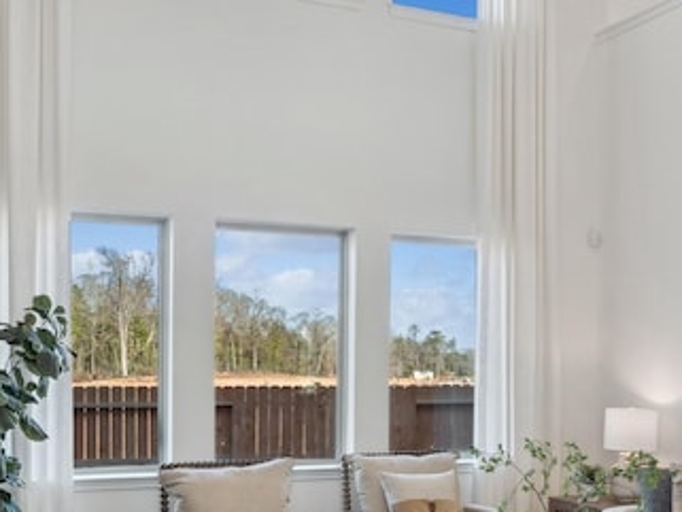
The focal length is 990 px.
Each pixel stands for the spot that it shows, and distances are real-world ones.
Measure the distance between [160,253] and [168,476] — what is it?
4.26 feet

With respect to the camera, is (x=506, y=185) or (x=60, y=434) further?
(x=506, y=185)

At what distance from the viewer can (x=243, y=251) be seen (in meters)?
5.91

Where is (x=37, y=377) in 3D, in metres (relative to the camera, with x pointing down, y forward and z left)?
(0.60, 4.99, 1.48)

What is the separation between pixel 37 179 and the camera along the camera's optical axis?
527 centimetres

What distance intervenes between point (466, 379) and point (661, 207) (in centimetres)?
165

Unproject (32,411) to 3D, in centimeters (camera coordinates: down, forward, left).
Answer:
(80, 518, 157)

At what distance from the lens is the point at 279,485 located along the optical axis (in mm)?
5180

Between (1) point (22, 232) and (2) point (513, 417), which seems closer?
(1) point (22, 232)

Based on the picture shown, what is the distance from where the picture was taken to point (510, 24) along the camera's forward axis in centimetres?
641

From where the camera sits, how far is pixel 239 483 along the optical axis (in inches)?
200

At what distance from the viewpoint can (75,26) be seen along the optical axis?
5522mm

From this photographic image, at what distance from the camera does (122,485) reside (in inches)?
212

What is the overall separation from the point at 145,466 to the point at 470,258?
243cm

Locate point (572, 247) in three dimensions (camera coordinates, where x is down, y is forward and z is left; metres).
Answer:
(-0.06, 6.53, -1.54)

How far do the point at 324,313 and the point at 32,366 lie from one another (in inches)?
75.3

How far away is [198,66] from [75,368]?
1.80 m

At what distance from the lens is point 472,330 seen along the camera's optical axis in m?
6.44

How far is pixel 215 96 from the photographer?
578cm

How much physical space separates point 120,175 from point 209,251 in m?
0.62

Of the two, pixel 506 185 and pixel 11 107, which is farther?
pixel 506 185
